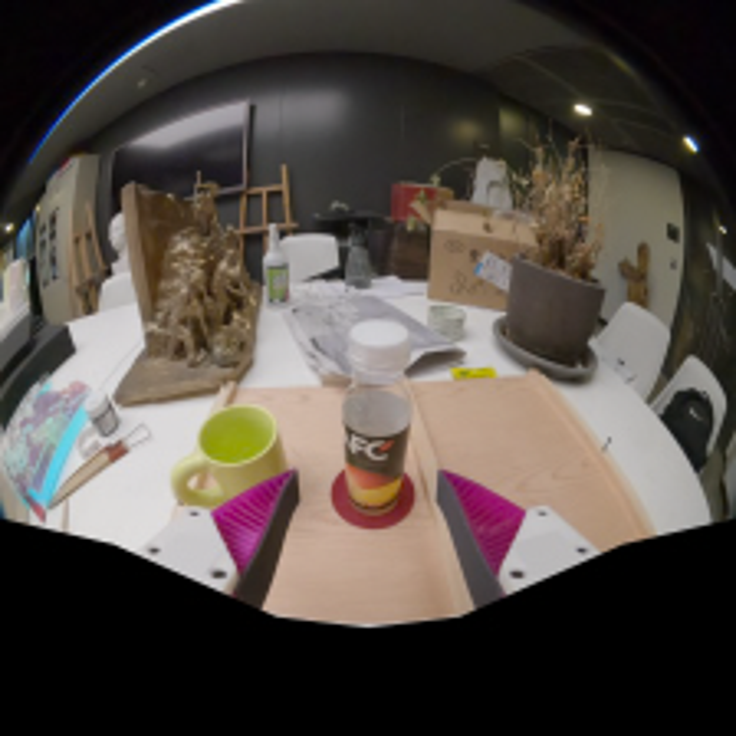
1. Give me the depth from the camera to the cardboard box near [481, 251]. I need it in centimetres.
Its depth is about 72 cm.
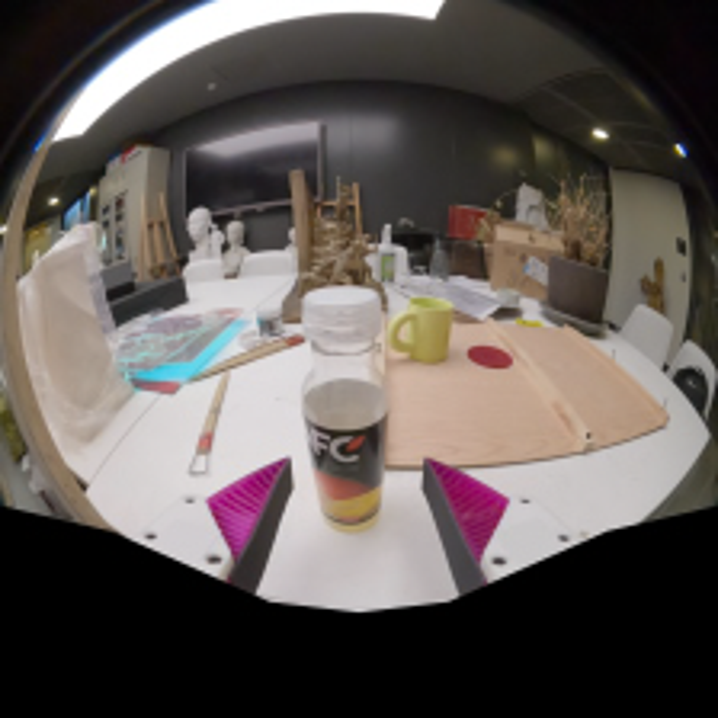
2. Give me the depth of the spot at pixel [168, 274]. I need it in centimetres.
Its depth is about 232 cm.
